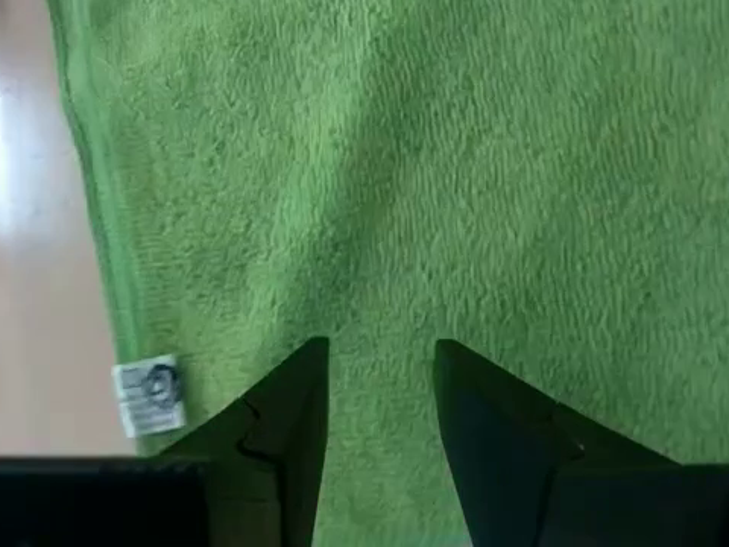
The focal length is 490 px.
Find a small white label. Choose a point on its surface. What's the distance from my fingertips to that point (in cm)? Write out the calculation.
Where the fingertips would meet: at (391, 364), depth ≈ 11.0 cm
Small white label: at (145, 379), depth ≈ 15.0 cm
Forward = object depth − fingertip depth = 15.0 − 11.0 = 4.0 cm
Right of the fingertips ≈ -7.2 cm
Down from the fingertips ≈ 1.2 cm
Distance = √(forward² + right² + down²) = √(4.0² + (-7.2)² + 1.2²) = 8.3 cm
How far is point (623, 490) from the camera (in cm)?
4.8
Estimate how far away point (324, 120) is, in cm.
13.2
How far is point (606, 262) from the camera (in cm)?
11.3
